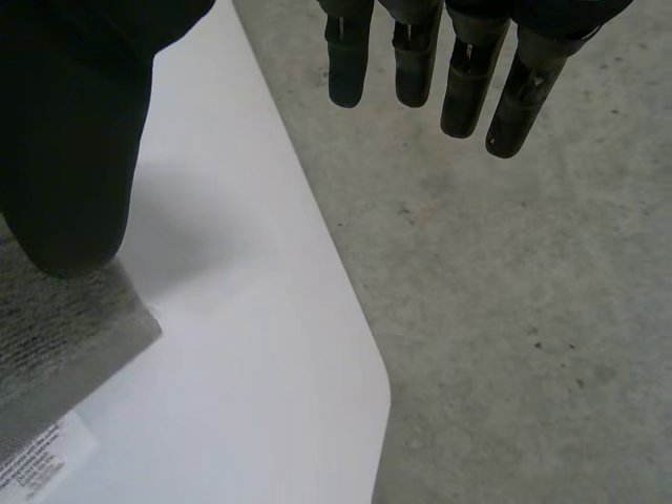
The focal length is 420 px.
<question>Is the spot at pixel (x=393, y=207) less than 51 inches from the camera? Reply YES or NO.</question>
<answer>YES</answer>
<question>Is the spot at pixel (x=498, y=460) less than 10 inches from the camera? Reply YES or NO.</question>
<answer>NO</answer>
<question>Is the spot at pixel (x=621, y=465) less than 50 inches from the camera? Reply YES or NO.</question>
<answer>YES</answer>
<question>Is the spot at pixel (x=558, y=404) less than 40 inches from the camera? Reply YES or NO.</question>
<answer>YES</answer>
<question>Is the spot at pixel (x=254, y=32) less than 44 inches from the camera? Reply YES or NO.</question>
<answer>YES</answer>
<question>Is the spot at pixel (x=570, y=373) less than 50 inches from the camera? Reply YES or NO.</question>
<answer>YES</answer>
